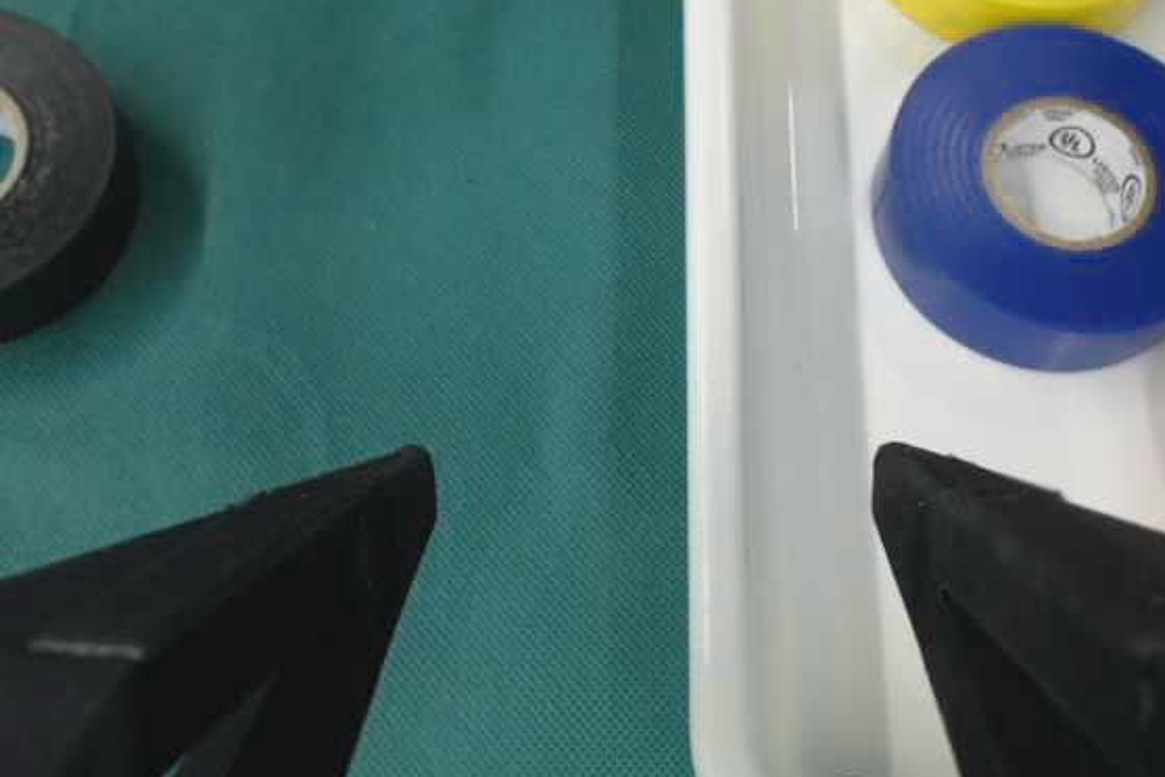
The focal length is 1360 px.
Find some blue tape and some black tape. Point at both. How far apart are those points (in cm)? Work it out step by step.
Blue tape: at (1032, 303), depth ≈ 26.7 cm
Black tape: at (72, 203), depth ≈ 26.1 cm
Gap across the image ≈ 18.7 cm
Depth gap = 26.7 - 26.1 = 0.6 cm
Distance = √(gap across the image² + depth gap²) = √(18.7² + 0.6²) = 18.7 cm
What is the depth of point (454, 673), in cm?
25.3
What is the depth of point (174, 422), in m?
0.27
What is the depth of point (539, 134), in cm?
29.6
